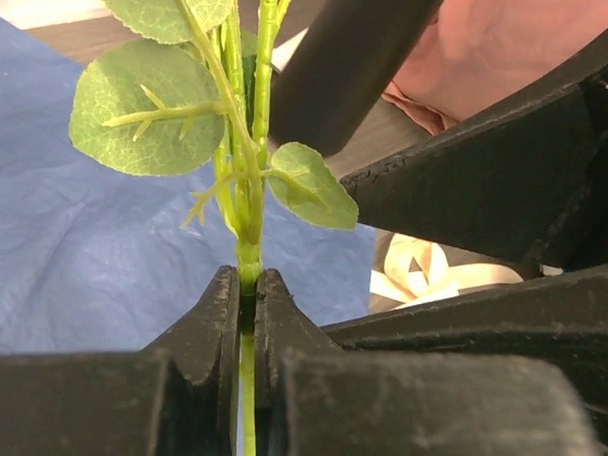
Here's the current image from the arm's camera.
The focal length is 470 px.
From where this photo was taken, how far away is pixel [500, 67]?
Approx. 452 millimeters.
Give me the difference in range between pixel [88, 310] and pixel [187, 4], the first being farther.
Approx. 238 millimeters.
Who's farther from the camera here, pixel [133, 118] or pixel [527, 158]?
Pixel [527, 158].
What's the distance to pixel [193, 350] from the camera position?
Approx. 80 millimeters.
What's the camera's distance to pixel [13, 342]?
Approx. 304 millimeters.
